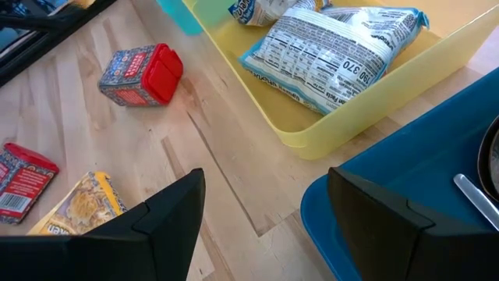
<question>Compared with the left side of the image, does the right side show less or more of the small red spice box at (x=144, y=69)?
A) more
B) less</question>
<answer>B) less</answer>
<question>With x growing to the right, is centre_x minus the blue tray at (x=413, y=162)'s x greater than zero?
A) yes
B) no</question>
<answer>B) no</answer>
